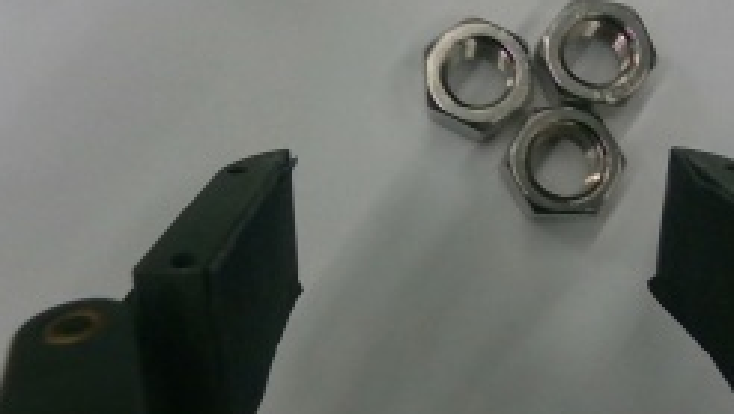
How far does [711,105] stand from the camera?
125 mm

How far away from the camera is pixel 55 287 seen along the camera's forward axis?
0.140 meters

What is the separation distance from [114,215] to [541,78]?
9.2 centimetres

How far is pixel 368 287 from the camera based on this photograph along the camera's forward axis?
0.131 m

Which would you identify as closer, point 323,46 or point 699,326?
point 699,326

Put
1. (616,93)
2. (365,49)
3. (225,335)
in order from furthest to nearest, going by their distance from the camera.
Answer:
1. (365,49)
2. (616,93)
3. (225,335)

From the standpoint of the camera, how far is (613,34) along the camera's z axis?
0.122 metres

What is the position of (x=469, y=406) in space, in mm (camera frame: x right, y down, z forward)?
(20, 38, 126)

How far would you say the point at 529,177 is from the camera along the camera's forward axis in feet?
0.392

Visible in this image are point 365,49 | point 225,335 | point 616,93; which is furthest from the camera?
point 365,49

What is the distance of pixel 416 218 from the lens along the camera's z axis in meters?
0.131

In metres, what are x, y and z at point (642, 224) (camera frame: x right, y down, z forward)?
(0.055, 0.004, 0.125)

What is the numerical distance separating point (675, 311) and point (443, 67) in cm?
6.2

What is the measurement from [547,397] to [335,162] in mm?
62

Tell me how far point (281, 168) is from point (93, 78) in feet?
0.234

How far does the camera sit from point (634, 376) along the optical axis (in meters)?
0.122

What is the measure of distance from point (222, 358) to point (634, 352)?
0.277 ft

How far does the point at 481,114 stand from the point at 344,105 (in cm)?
3.0

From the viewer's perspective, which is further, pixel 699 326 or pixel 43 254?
pixel 43 254

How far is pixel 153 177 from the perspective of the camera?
0.139 meters

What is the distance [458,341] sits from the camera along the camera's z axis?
0.419 feet

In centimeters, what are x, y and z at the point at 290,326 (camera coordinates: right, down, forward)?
(-1.5, 2.3, 13.2)

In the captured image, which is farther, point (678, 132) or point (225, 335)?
point (678, 132)
